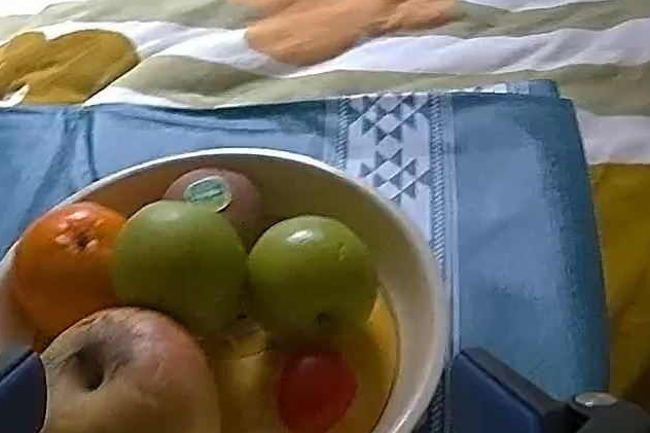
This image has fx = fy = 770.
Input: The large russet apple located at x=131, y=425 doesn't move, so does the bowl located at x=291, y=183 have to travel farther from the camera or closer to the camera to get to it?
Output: closer
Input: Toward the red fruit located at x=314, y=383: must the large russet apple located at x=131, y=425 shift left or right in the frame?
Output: right
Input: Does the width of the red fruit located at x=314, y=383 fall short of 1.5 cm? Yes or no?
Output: no
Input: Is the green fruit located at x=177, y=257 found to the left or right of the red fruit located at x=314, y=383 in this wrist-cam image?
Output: left
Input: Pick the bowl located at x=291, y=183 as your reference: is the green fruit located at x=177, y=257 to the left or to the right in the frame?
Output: left
